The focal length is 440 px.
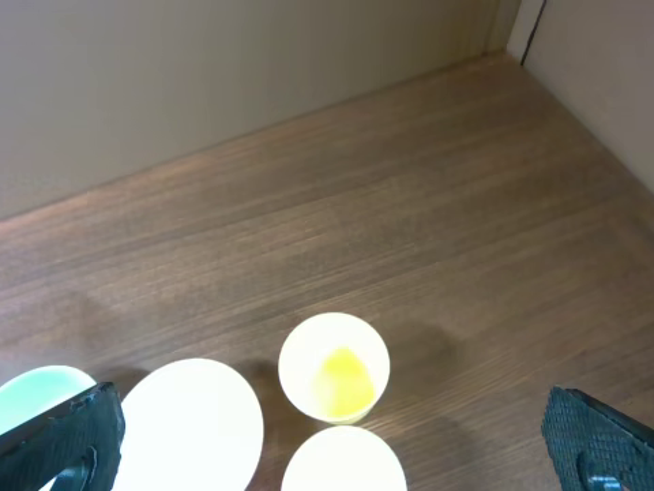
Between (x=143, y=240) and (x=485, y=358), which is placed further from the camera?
(x=143, y=240)

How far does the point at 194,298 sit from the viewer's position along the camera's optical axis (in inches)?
17.46

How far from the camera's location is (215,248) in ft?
1.547

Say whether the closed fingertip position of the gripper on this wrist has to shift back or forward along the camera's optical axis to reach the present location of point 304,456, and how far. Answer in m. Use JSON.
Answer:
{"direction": "forward", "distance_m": 0.191}

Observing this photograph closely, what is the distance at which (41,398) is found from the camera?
37.8 centimetres

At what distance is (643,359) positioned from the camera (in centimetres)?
36.7

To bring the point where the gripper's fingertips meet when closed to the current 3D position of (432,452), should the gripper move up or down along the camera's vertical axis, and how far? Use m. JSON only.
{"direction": "down", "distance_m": 0.130}

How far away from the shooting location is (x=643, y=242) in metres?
0.426

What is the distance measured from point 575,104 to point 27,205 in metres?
0.661

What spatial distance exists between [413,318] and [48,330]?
1.164 ft

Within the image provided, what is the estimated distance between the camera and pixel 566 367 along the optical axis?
0.371 metres

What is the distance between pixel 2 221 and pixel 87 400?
0.552 m

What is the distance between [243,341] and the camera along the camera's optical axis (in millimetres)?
414

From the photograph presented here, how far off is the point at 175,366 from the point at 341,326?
0.138m

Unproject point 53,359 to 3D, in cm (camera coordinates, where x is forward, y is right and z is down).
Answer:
(42.5, -25.7, 10.7)

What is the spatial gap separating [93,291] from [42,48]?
0.230m

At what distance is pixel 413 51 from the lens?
0.550 meters

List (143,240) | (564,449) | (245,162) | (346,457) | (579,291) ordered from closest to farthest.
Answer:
(564,449) < (346,457) < (579,291) < (143,240) < (245,162)

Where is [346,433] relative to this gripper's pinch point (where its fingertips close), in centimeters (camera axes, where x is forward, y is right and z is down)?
(19.3, 0.9, 8.8)

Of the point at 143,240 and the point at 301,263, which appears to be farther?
the point at 143,240

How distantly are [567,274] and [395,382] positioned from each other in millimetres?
198

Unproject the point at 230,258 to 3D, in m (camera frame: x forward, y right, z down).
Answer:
(0.463, -0.099, 0.013)

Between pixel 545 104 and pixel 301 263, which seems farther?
pixel 545 104

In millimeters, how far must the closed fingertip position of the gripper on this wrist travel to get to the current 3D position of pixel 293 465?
217

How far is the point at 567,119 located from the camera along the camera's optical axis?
1.714 ft

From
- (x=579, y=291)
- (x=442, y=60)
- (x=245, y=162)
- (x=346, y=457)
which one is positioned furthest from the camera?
(x=442, y=60)

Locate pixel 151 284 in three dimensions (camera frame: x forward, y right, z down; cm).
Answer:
(45.7, -17.8, 4.0)
